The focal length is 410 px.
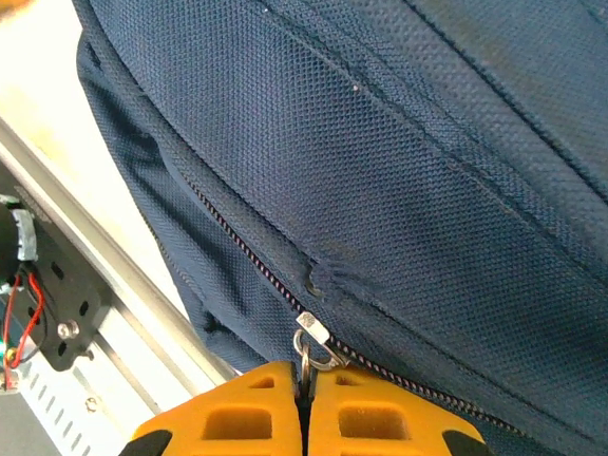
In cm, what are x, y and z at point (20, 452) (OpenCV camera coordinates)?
(-20.9, 16.5, 30.1)

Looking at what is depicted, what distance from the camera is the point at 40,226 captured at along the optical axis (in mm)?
283

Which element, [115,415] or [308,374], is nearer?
[308,374]

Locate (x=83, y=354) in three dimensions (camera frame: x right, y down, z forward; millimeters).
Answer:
(-146, 84, 273)

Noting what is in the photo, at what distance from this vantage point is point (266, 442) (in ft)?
0.20

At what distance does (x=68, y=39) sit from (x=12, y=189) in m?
0.12

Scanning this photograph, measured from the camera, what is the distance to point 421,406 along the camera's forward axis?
0.228ft

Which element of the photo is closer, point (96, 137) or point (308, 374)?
point (308, 374)

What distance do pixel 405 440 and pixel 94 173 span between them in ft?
0.90

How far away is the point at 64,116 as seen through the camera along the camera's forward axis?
11.43 inches

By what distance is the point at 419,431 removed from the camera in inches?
2.45

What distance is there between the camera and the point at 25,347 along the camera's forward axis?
287mm

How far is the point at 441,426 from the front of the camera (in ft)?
0.21

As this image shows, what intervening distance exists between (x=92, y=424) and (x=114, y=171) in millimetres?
167

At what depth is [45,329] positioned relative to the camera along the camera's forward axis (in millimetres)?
274

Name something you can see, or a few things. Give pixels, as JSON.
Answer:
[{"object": "backpack", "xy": [444, 140]}]
